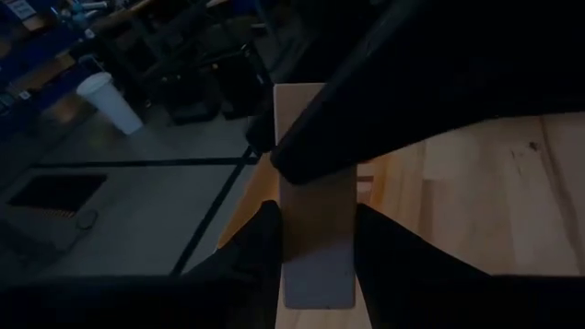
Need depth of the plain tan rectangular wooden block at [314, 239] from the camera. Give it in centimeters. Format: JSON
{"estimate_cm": 9.8}
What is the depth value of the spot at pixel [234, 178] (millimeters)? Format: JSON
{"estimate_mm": 1961}
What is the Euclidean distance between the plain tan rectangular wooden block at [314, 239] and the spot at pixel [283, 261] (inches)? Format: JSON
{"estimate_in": 0.5}
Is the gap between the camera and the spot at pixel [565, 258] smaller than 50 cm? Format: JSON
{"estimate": true}
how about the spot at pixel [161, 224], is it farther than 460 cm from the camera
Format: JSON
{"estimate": false}
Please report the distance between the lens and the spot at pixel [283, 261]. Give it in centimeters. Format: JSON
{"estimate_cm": 10.0}
